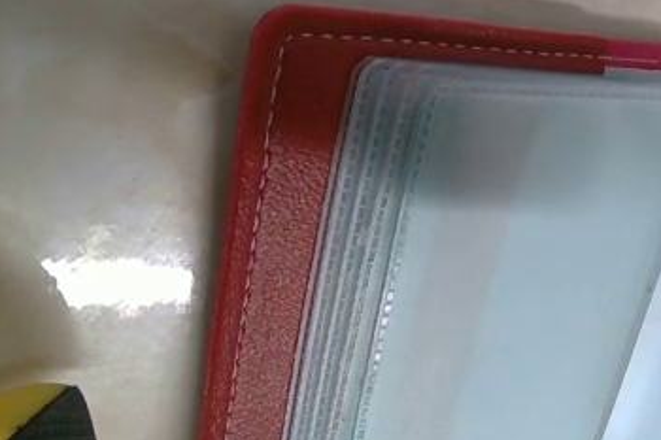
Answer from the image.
> Robot: what's my move to the red wallet at (257, 318) in my own frame, on all axes?
Left by 1.8 centimetres / up by 0.5 centimetres / forward by 1.4 centimetres.
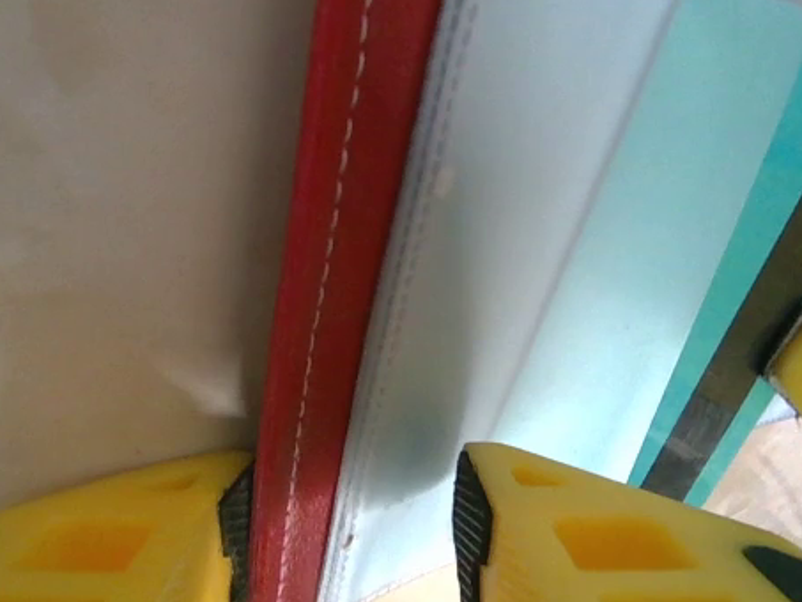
> Robot: what's my move to the red cover at (326, 232) in my own frame, on all axes?
1: left by 0.3 centimetres / up by 4.0 centimetres / back by 0.7 centimetres
2: left by 0.3 centimetres / down by 4.0 centimetres / back by 0.7 centimetres
1: left by 0.3 centimetres / up by 4.0 centimetres / back by 0.7 centimetres
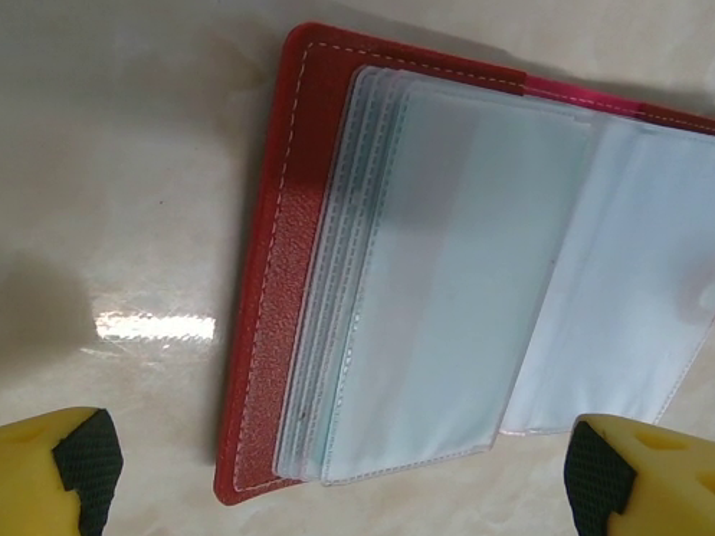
> Robot: what's my move to the red wallet at (262, 313) in my own frame, on all axes?
Left by 1.6 centimetres / up by 0.7 centimetres / forward by 2.6 centimetres.
